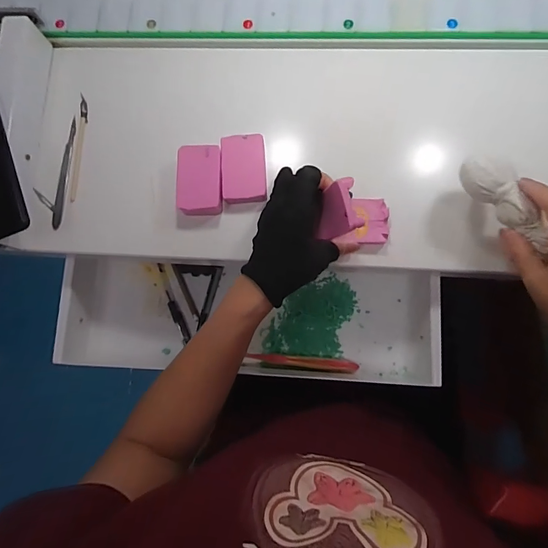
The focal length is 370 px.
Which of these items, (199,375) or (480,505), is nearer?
(199,375)

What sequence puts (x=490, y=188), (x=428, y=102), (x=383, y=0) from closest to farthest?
(x=490, y=188)
(x=383, y=0)
(x=428, y=102)

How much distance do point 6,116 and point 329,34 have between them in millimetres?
365

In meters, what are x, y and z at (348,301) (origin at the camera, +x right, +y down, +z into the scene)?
(0.100, 0.037, 0.493)

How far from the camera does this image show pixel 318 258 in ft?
1.160

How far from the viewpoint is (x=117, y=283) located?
51.8 centimetres

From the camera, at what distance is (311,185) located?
1.123ft

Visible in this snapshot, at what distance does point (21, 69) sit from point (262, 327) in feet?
1.353

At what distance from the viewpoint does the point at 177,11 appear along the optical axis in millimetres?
438

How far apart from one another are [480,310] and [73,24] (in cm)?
74.6

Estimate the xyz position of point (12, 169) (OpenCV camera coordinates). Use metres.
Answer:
(-0.265, -0.106, 0.374)

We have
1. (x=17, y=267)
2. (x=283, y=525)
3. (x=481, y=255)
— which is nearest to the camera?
(x=283, y=525)

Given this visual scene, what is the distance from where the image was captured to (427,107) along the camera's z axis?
686mm

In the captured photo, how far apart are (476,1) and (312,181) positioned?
29.6cm

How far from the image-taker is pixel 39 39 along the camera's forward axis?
0.425 metres

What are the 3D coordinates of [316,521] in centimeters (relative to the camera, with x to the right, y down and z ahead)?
(2.7, 15.4, 23.0)

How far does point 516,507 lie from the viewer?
56.5 cm

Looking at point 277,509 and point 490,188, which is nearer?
point 277,509

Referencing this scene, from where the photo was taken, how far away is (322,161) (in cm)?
74.3

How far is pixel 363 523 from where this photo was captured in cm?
22.5

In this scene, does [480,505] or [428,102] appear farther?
[428,102]

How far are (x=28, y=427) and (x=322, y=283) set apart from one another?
1640mm

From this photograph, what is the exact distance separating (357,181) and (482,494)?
0.608m
